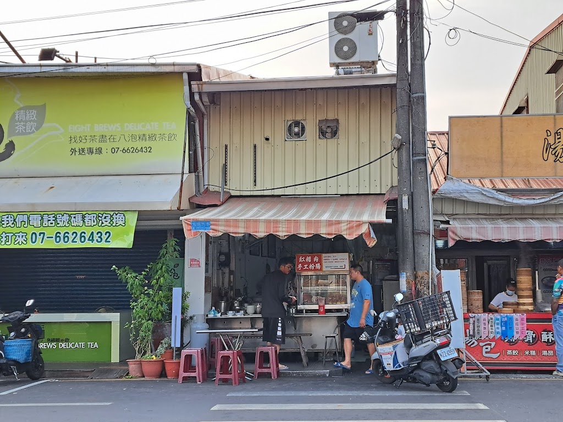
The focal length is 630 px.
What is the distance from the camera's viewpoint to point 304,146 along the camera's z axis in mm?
12258

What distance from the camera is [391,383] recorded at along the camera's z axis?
9680 mm

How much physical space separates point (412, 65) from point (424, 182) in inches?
74.2

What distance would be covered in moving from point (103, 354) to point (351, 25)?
7.82 metres

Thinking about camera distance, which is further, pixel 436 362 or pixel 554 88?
pixel 554 88

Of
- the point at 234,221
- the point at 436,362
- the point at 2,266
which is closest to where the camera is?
the point at 436,362

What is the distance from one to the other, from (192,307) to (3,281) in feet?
15.2

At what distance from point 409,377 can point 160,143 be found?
6337 millimetres

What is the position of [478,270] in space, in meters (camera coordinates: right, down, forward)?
(4.32, 1.30, 13.88)

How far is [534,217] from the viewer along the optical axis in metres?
11.4

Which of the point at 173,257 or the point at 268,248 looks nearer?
the point at 173,257

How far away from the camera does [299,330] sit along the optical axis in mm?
11875

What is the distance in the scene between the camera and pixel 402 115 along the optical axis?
10.2 m

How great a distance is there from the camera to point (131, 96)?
40.3 feet

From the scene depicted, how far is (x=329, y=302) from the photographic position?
39.2 feet

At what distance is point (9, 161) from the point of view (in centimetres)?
1259

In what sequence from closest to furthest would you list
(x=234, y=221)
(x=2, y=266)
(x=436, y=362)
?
(x=436, y=362) < (x=234, y=221) < (x=2, y=266)

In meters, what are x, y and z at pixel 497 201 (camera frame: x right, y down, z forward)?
(3.79, -0.16, 11.12)

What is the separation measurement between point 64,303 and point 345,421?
8.02m

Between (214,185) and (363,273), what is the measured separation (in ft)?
13.6

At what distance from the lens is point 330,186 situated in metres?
12.1

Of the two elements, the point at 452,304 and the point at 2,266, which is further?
the point at 2,266

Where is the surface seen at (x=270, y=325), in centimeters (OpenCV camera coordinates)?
(-20, 201, 1109)
